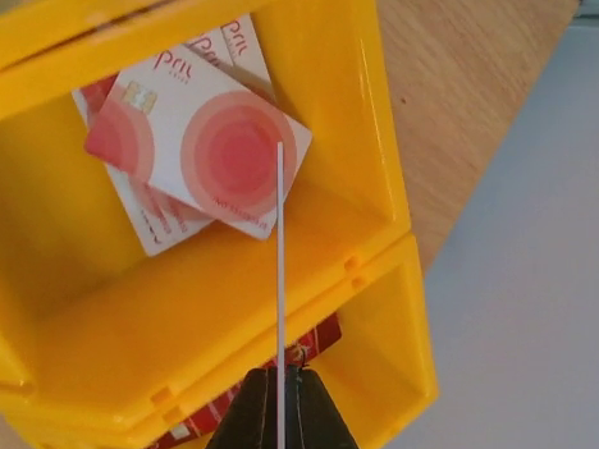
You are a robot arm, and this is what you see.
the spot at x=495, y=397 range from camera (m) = 0.347
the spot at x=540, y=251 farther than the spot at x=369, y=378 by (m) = 0.067
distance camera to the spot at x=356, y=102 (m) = 0.187
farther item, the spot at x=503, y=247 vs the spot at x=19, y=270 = spot at x=503, y=247
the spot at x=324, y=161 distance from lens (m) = 0.225
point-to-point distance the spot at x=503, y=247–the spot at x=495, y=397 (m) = 0.106
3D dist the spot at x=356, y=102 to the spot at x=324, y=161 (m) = 0.043
